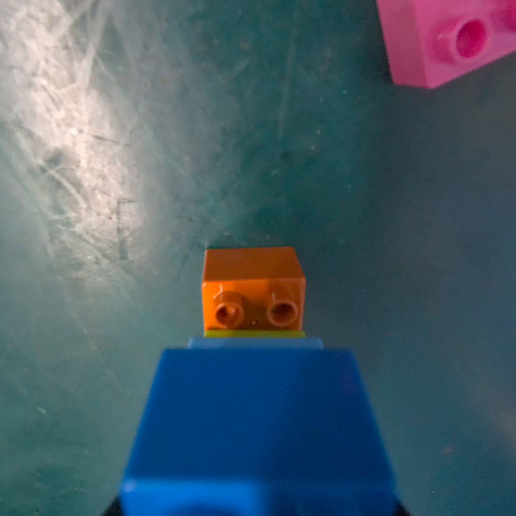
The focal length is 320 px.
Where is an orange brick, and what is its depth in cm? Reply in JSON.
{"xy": [253, 287], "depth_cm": 9.2}
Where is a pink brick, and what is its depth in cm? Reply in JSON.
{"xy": [463, 10], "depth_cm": 7.3}
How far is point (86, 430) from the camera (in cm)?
14.1
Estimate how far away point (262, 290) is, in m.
0.09
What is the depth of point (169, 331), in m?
0.12
